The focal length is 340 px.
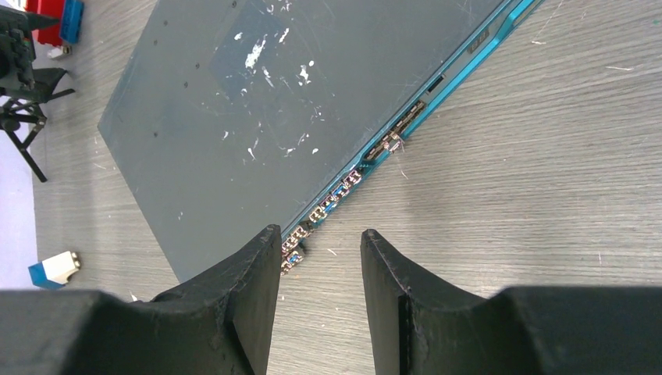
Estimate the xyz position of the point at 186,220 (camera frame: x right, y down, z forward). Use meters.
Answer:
(-0.142, 0.029, 0.340)

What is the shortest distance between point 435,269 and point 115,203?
0.455 metres

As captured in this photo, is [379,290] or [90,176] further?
[90,176]

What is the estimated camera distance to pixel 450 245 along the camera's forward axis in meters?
0.252

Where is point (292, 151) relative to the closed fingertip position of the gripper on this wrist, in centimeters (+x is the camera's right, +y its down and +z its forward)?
(-2.5, -5.0, 12.1)

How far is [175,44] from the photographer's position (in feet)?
1.115

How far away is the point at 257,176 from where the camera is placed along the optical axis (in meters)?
0.290

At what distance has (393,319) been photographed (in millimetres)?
75

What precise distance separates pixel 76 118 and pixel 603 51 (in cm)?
66.2

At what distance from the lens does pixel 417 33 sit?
8.52 inches

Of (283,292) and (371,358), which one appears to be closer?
(371,358)

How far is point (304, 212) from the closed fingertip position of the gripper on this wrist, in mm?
119

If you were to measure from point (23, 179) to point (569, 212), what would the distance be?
2.869 feet

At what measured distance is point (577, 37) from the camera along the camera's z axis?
20.9 cm

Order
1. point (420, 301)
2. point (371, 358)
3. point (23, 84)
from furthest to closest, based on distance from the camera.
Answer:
point (23, 84) → point (371, 358) → point (420, 301)

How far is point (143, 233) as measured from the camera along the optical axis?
0.455 meters

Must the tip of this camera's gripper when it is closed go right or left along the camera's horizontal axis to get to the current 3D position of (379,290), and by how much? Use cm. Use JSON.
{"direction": "right", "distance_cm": 1.8}

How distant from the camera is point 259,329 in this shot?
9.8 cm

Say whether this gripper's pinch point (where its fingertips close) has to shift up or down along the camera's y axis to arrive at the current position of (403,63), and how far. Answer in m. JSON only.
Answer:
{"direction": "up", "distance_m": 0.102}

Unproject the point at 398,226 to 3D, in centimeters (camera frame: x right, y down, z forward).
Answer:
(5.8, 2.8, 27.2)

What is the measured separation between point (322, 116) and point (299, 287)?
165mm

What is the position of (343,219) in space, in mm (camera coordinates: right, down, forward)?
(14, 24, 298)

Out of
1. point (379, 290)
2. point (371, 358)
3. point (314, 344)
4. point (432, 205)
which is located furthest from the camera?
point (314, 344)

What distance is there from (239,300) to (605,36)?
0.838 feet

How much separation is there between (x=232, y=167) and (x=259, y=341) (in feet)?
0.746

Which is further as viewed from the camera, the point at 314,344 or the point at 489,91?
the point at 314,344

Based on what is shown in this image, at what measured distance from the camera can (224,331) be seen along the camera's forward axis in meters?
0.065
